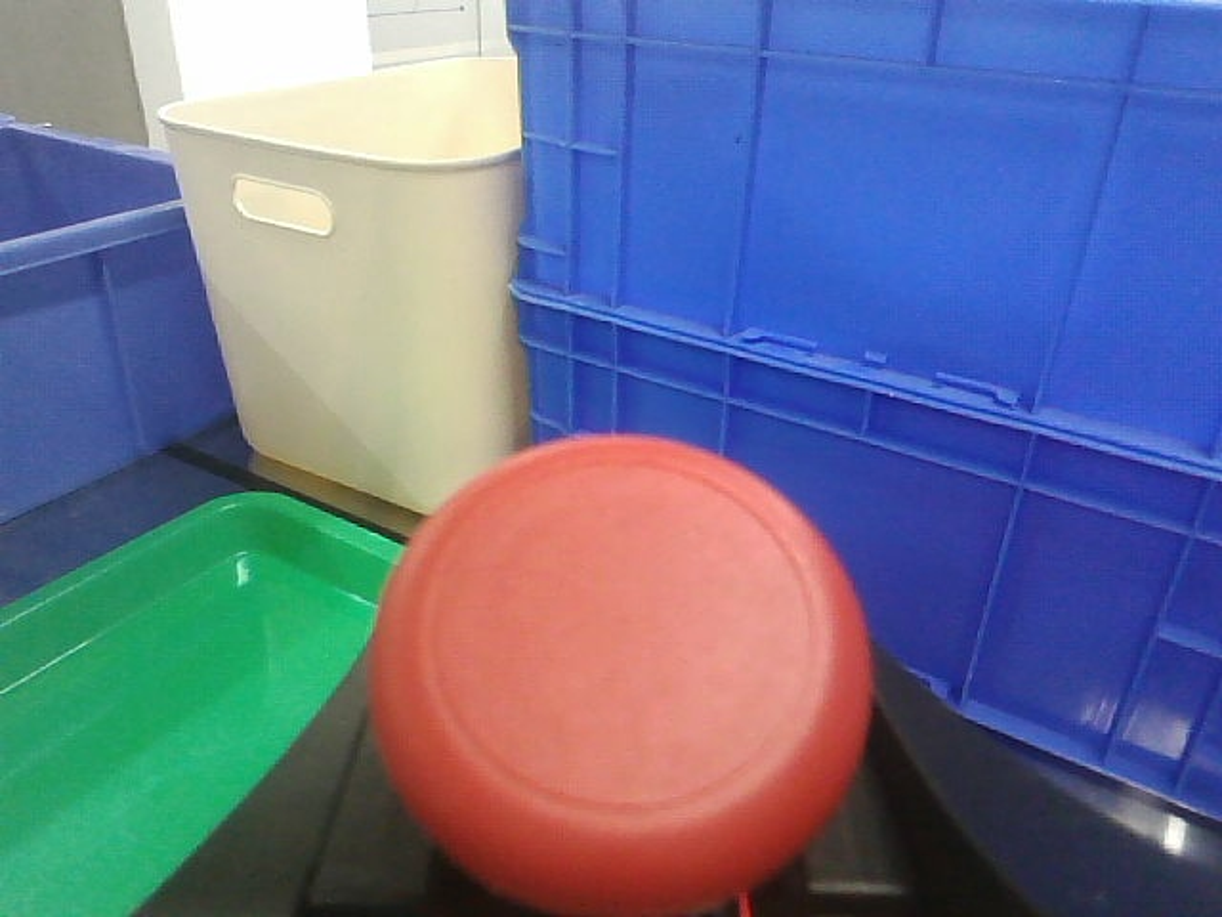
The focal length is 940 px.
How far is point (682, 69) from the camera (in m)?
0.412
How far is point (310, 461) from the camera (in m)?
0.631
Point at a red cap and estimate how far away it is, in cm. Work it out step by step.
Pixel: (621, 650)
Endpoints: (373, 675), (869, 675)
Apparent size = 869 - 373 = 496 px
True size: about 3.9 cm
Depth = focal length * true size / apparent size = 940 * 3.9 / 496 = 7.4 cm
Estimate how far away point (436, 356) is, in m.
0.531
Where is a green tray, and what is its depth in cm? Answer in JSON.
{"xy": [163, 673], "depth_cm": 47.6}
